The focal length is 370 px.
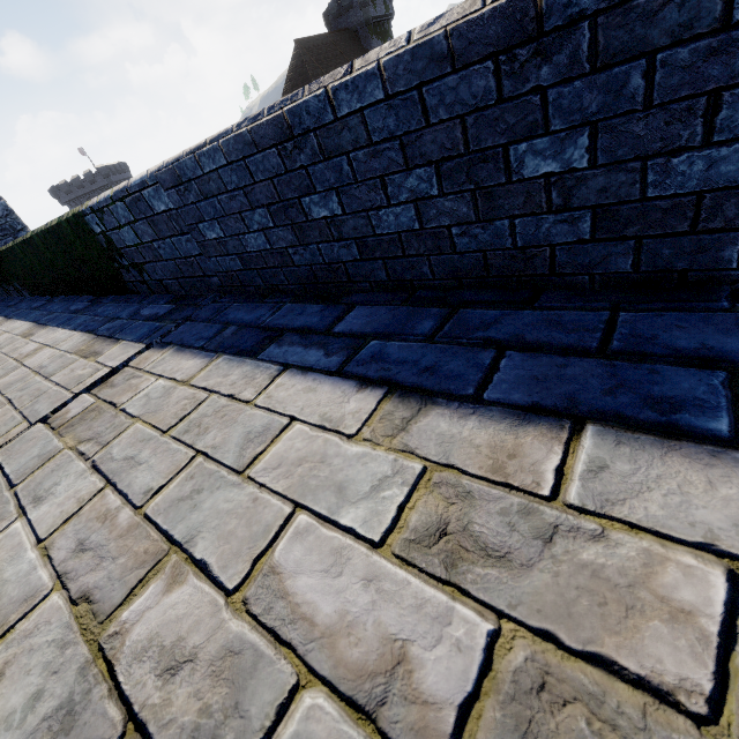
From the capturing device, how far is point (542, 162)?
1310mm

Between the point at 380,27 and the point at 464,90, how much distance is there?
2753 inches

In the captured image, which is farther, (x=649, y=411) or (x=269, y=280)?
(x=269, y=280)

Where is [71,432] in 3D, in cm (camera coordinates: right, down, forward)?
(-172, 36, 213)

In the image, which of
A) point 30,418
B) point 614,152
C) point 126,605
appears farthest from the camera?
point 30,418

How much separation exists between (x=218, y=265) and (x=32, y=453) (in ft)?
5.64

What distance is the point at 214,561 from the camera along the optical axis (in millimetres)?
1063

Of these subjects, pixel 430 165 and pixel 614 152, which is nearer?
pixel 614 152

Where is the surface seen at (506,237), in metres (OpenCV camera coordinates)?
(0.57, -0.56, 1.55)

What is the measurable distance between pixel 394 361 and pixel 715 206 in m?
1.15

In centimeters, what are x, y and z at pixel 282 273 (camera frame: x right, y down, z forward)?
(-61, -67, 257)

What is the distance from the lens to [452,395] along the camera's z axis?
4.34 ft

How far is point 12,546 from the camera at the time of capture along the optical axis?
1.44m

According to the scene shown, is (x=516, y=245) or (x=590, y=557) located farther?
(x=516, y=245)

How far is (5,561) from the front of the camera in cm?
138

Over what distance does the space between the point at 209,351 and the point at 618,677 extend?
2.32 m

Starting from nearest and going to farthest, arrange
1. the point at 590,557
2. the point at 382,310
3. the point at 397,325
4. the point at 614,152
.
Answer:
1. the point at 590,557
2. the point at 614,152
3. the point at 397,325
4. the point at 382,310

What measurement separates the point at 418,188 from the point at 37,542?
2128 millimetres

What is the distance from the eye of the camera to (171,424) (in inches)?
68.7

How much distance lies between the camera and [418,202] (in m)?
1.67

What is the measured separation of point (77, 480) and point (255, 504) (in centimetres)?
105

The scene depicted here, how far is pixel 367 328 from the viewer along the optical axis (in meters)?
1.87

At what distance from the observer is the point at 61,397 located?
2527mm
